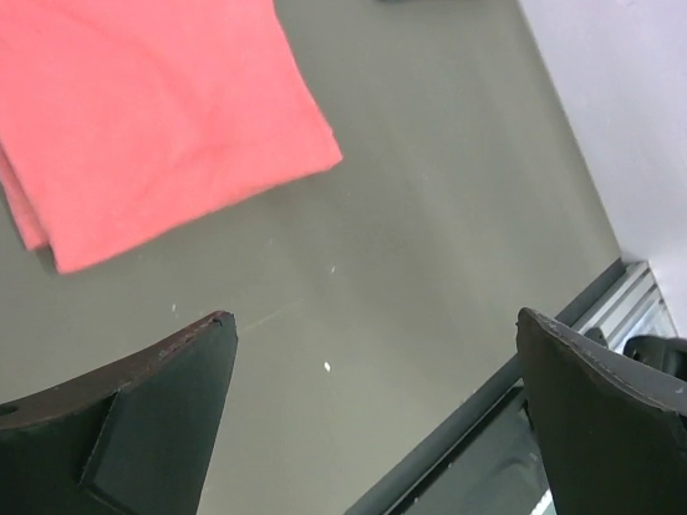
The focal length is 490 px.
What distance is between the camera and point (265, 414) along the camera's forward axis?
0.403 metres

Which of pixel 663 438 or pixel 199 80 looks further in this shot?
pixel 199 80

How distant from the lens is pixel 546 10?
73.8cm

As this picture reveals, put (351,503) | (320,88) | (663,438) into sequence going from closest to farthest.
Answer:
(663,438) < (351,503) < (320,88)

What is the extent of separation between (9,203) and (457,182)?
1.436ft

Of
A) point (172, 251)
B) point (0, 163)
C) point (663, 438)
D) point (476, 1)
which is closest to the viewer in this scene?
point (663, 438)

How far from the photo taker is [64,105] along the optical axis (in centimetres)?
35.0

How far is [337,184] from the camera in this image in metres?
0.484

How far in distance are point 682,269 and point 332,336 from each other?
2.105 ft

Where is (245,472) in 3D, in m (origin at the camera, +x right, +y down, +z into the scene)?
(-0.077, 0.170, 0.386)

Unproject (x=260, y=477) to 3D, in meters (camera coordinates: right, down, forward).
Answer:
(-0.066, 0.176, 0.391)

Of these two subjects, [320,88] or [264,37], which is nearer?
[264,37]

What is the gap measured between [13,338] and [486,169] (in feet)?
1.689

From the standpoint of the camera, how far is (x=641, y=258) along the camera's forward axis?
0.797 m

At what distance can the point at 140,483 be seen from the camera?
9.3 cm

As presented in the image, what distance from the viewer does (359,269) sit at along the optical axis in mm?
478

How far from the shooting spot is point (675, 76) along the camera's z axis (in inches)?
25.53

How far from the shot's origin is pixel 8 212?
0.336m

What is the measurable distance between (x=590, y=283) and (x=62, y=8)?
2.269 ft

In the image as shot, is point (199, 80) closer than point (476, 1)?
Yes

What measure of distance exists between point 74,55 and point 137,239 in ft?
0.448

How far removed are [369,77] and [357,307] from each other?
0.253m

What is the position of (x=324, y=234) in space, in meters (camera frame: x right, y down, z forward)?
(-0.018, -0.022, 0.465)
